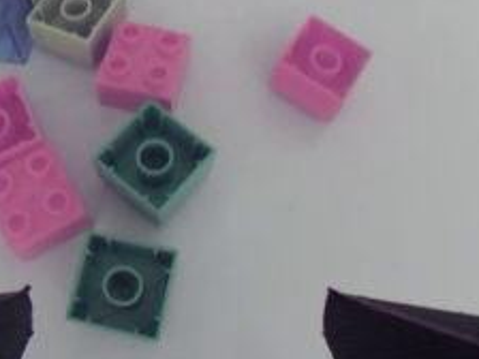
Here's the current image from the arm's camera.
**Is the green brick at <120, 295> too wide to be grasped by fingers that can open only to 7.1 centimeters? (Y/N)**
N

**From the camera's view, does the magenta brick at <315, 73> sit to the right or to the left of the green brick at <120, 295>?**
right

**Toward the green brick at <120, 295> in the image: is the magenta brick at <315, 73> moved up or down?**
down

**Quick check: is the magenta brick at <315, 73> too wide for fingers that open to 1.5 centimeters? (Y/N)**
Y

